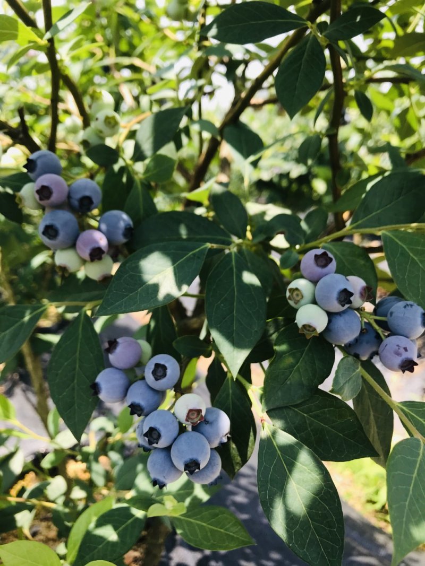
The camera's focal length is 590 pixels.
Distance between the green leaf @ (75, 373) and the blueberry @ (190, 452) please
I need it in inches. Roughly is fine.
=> 3
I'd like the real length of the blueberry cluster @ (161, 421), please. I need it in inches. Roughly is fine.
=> 3
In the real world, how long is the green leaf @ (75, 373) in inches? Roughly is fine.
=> 2
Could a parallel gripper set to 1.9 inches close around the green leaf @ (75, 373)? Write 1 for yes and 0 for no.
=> 1
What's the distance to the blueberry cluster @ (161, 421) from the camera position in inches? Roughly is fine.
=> 9
